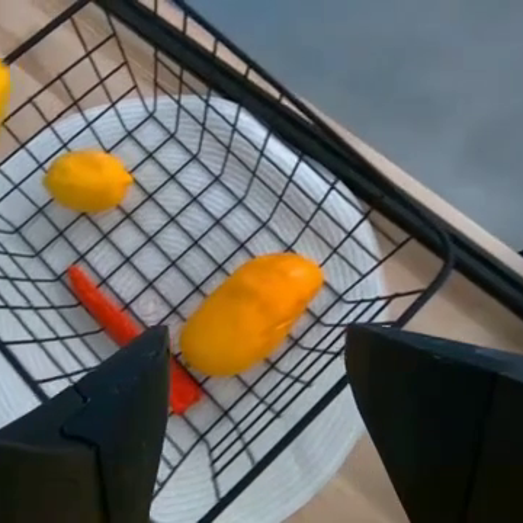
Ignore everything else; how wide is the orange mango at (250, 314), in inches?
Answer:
2.4 in
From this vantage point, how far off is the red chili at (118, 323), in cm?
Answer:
35.9 cm
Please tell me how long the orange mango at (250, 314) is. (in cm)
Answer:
11.4 cm
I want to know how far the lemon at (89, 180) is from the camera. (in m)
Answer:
0.360 m
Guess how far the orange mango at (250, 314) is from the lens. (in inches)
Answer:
12.7 in
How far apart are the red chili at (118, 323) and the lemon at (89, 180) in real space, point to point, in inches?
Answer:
4.4 in
